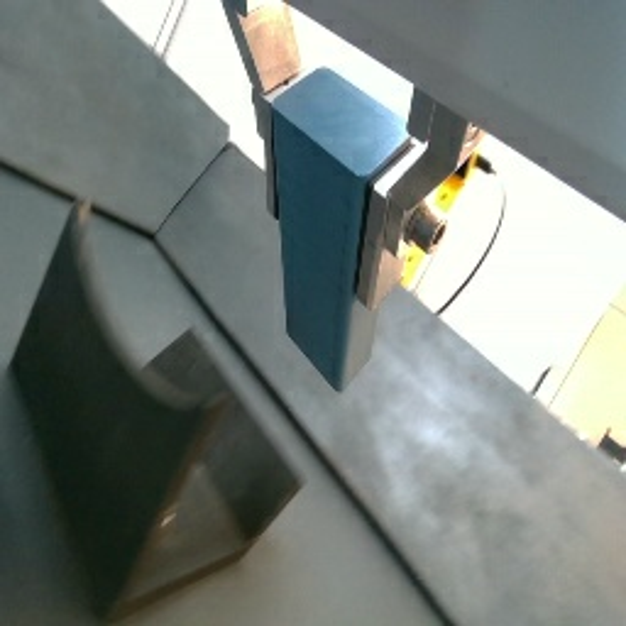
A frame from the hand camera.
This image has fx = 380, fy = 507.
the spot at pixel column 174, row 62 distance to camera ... 0.911 meters.
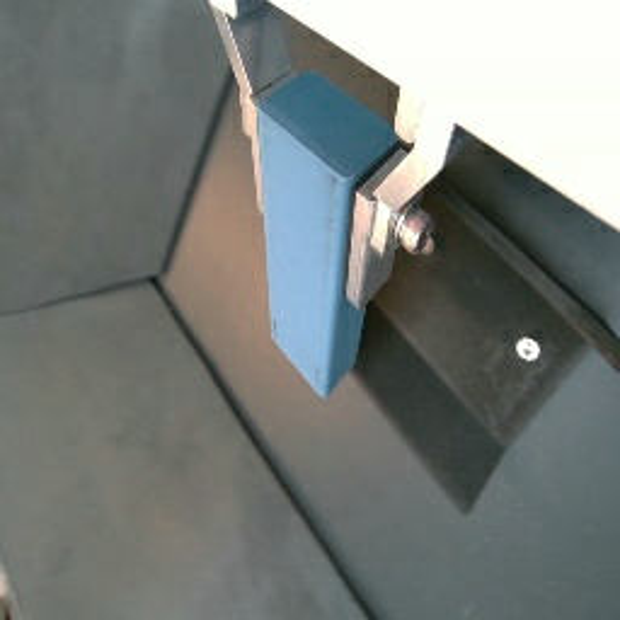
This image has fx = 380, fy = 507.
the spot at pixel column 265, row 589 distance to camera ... 0.296 meters.
